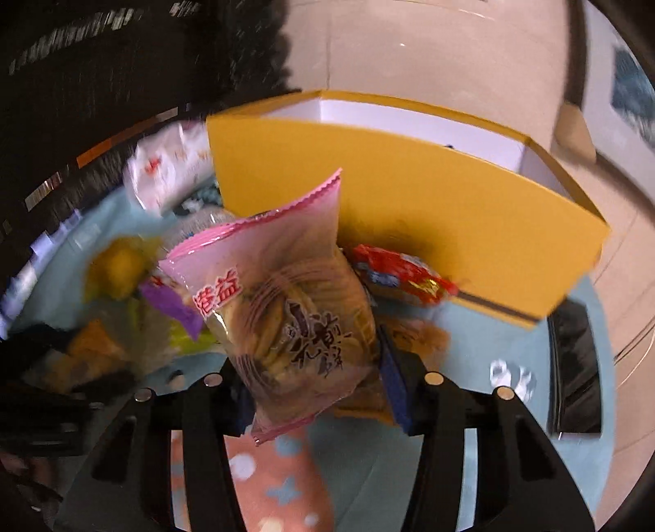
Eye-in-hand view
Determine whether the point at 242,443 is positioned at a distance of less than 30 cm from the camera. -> yes
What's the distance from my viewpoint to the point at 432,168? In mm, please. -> 126 mm
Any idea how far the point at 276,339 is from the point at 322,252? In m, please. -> 0.040 m
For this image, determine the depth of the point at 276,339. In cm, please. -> 8.6 cm
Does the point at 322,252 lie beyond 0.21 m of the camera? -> no
